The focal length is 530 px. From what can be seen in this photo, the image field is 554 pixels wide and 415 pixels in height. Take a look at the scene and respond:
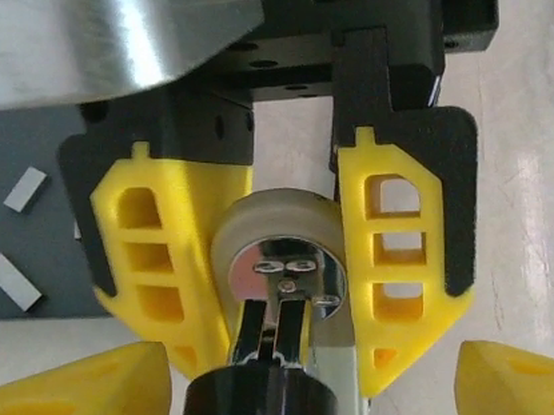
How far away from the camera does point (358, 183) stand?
9.8cm

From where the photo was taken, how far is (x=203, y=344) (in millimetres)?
125

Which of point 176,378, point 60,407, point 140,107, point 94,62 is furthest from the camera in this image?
point 176,378

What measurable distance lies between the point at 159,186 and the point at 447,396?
22.4cm

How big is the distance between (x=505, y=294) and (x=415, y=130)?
0.753 ft

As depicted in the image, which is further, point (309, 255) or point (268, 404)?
point (309, 255)

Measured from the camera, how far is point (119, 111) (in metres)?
0.109

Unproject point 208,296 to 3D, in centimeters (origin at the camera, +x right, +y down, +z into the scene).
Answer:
(-1.6, 2.1, 12.5)

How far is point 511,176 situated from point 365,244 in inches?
9.60

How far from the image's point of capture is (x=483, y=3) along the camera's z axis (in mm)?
105

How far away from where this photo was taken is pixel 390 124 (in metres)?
0.094

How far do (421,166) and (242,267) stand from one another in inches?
1.91

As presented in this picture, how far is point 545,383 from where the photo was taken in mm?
72

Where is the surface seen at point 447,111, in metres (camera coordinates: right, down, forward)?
(0.030, -0.017, 0.091)

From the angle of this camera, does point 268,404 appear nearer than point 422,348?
Yes

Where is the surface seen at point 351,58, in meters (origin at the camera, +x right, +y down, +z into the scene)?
(0.013, -0.027, 0.092)

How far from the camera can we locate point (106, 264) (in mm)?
121

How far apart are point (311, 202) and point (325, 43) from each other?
0.035 metres

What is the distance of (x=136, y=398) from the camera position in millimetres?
81

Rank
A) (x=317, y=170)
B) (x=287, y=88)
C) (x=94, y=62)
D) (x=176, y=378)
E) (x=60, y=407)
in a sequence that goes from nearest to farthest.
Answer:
1. (x=94, y=62)
2. (x=60, y=407)
3. (x=287, y=88)
4. (x=176, y=378)
5. (x=317, y=170)

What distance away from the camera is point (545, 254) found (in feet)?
0.965

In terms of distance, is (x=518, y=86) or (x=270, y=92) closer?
(x=270, y=92)

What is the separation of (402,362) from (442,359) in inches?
7.21
